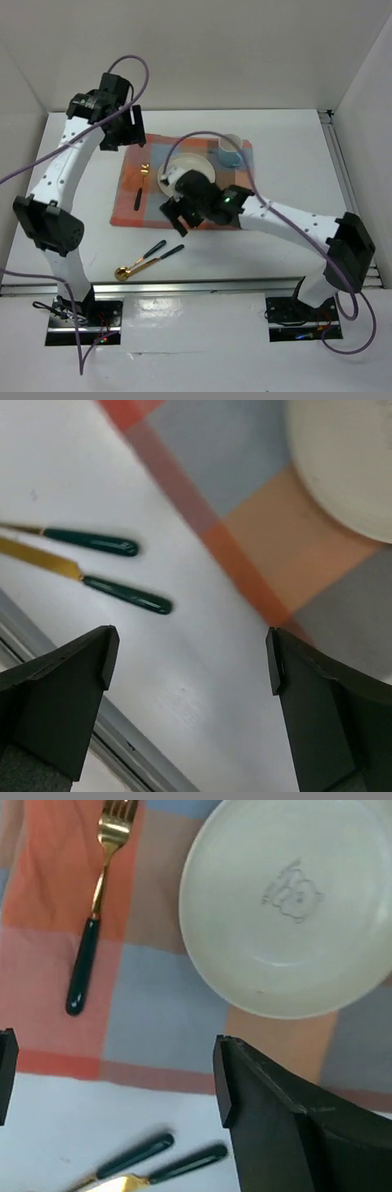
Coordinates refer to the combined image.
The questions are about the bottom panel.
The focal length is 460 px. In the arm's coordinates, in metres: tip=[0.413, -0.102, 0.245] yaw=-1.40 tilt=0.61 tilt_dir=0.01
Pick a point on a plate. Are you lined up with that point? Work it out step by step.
Plate: pixel (305, 889)
Where the gripper would land, going straight down: (91, 934)
Error right in the image ~ 0.173 m
Error up in the image ~ 0.036 m
Image right, in the arm's axes = (cos(yaw), sin(yaw)) = (cos(-1.40), sin(-1.40)) = (0.170, -0.985)
Image up, in the arm's axes = (-sin(yaw), cos(yaw)) = (0.985, 0.170)
Move = error right * image right + error up * image up = 0.173 * (0.170, -0.985) + 0.036 * (0.985, 0.170) = (0.065, -0.164) m
New position = tip + move = (0.413, -0.102) + (0.065, -0.164) = (0.478, -0.266) m
Length of the move = sqrt(0.065**2 + (-0.164)**2) = 0.176 m
Lined up (within 0.02 m)? 0.176 >= 0.02, so no
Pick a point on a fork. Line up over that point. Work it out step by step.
Fork: pixel (96, 894)
Where the gripper would land, going straight down: (91, 934)
Error right in the image ~ 0.004 m
Error up in the image ~ 0.031 m
Image right, in the arm's axes = (cos(yaw), sin(yaw)) = (cos(-1.40), sin(-1.40)) = (0.170, -0.985)
Image up, in the arm's axes = (-sin(yaw), cos(yaw)) = (0.985, 0.170)
Move = error right * image right + error up * image up = 0.004 * (0.170, -0.985) + 0.031 * (0.985, 0.170) = (0.031, 0.001) m
New position = tip + move = (0.413, -0.102) + (0.031, 0.001) = (0.444, -0.101) m
Length of the move = sqrt(0.031**2 + 0.001**2) = 0.031 m
Lined up to begin with (within 0.02 m)? 0.031 >= 0.02, so no
